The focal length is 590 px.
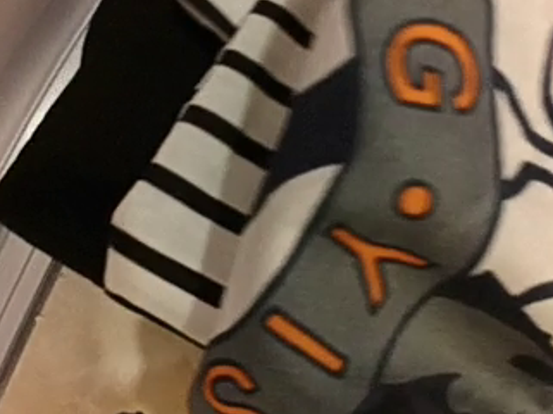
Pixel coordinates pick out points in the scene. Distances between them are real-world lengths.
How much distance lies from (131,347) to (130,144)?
0.080m

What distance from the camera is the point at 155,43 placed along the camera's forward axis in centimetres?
18.3

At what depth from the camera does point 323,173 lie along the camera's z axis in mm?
113

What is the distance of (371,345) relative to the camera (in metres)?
0.114

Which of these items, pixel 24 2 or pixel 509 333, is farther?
pixel 24 2

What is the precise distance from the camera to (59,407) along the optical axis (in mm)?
205

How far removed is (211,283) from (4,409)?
0.401 ft

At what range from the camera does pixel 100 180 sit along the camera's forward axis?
0.174 metres

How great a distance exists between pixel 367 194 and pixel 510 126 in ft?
0.104

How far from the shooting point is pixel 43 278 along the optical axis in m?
0.211

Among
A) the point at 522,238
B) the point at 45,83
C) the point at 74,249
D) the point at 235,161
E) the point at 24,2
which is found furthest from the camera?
the point at 45,83

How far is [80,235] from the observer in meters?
0.173

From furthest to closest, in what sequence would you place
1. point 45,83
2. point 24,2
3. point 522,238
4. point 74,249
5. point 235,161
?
1. point 45,83
2. point 24,2
3. point 74,249
4. point 235,161
5. point 522,238

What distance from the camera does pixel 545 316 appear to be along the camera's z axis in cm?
10.7

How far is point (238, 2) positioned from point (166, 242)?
0.250 feet

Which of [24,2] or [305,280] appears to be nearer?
[305,280]

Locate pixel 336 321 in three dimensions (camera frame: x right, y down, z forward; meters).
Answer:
(0.012, 0.023, 0.114)

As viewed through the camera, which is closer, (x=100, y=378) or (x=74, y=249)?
(x=74, y=249)

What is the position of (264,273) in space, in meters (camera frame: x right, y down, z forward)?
(-0.002, 0.013, 0.116)

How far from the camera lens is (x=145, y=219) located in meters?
0.143

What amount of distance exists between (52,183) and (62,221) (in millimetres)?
12

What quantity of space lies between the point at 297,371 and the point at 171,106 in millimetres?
97

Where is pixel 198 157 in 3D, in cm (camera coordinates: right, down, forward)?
(-2.0, -1.2, 14.7)
